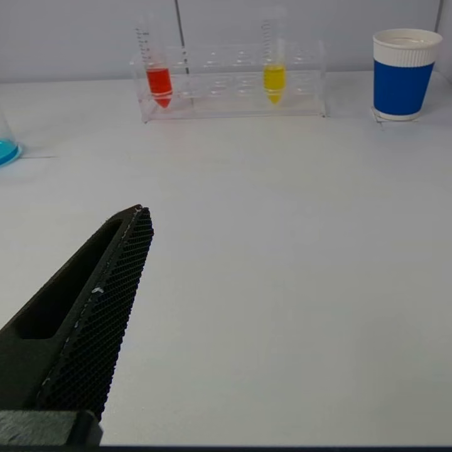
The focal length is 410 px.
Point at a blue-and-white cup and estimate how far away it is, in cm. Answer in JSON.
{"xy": [406, 46], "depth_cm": 44.4}
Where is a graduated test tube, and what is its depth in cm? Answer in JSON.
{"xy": [152, 51], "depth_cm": 55.1}
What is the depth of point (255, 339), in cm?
25.9
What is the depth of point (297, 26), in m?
0.630
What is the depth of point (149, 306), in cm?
28.4
